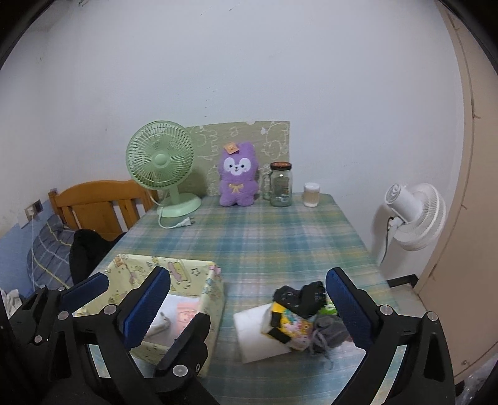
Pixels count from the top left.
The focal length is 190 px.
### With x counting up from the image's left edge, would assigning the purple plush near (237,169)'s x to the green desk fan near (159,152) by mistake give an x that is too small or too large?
too large

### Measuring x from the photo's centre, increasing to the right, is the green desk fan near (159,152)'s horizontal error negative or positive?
negative

